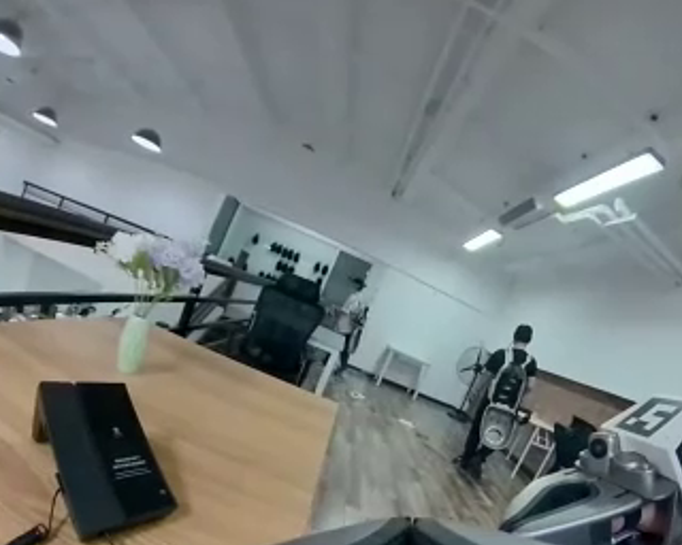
distance camera pixel (278, 122)
Measure in cm. Just the number.
532
Report the depth value at pixel (416, 186). Measure in cm. Just the number.
514
At what distance from the camera does pixel (448, 397) appear? Measure in cm. Just the number.
520
Straight-line distance, pixel (329, 343) to pixel (416, 186)? Measure in cm. Just the number.
328
What's the distance between pixel (448, 397) and pixel (256, 326)? Measure in cm. Just the number.
412
depth of pixel (329, 343)
Measure in cm. Just the number.
292
Estimate, in the real 3D scene, the distance from pixel (195, 473) to pixel (278, 122). Measure in cm. Just the number.
566
nearer the camera? pixel (286, 113) or pixel (256, 326)
pixel (256, 326)
